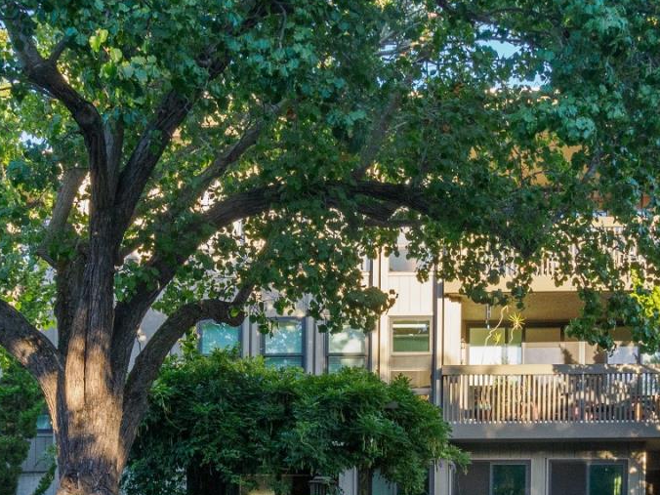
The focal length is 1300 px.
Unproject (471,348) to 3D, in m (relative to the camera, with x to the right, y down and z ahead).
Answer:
(2.78, 1.99, 25.69)

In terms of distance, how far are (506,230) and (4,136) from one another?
6590mm

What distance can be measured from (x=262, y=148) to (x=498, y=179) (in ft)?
8.25

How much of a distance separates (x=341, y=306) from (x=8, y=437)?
10259 millimetres

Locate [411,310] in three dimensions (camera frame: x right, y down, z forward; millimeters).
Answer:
(1537, 1200, 24606)

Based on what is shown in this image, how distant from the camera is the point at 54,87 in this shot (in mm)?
11616

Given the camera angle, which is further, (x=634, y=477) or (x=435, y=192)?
(x=634, y=477)

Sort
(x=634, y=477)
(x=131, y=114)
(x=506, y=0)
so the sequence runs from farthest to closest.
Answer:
(x=634, y=477), (x=506, y=0), (x=131, y=114)

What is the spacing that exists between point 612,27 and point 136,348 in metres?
16.0

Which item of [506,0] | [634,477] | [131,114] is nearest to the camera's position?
[131,114]

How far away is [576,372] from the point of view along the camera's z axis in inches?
922

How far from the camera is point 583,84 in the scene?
454 inches

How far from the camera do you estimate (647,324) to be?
14090 mm

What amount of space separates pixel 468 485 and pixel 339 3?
13670 millimetres

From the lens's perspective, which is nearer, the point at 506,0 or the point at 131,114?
the point at 131,114

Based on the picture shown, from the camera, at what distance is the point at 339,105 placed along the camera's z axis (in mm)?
12644

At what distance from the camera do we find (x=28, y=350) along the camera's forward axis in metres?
11.7

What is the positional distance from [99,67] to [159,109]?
118cm

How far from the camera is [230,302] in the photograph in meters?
13.3

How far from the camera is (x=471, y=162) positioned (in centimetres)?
1378

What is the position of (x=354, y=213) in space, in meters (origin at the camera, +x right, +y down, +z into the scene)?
(0.26, -0.35, 13.61)

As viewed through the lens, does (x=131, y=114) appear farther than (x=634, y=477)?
No

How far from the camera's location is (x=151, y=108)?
40.3 feet
